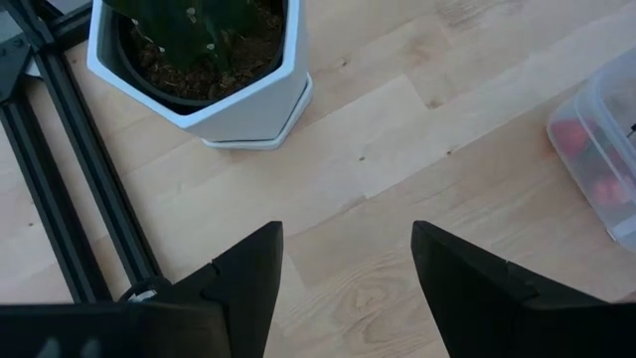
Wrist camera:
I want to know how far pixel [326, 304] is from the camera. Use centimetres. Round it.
30 centimetres
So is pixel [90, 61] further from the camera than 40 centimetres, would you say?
No
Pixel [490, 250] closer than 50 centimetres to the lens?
Yes
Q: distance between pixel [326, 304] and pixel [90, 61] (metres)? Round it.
0.26 metres
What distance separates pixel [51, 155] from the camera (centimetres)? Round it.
33 centimetres
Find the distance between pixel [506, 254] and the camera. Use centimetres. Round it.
30 centimetres
